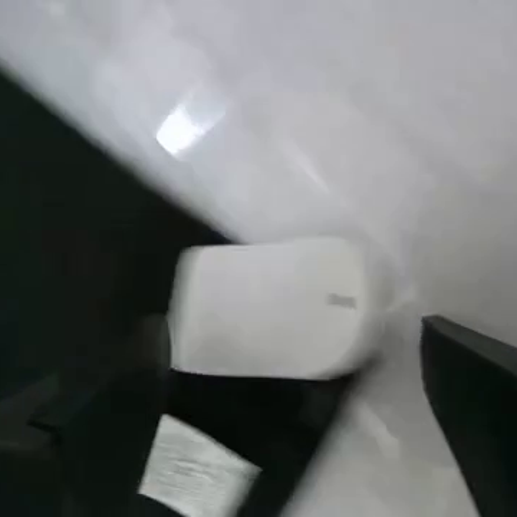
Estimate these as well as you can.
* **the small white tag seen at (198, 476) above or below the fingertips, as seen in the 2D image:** Below.
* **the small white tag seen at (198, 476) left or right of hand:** Left.
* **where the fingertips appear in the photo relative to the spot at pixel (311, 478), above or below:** Above.
